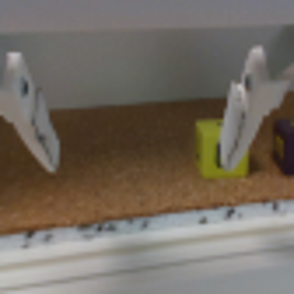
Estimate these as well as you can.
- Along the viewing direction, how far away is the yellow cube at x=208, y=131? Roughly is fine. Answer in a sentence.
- The range from the camera to the yellow cube at x=208, y=131 is 10 inches.
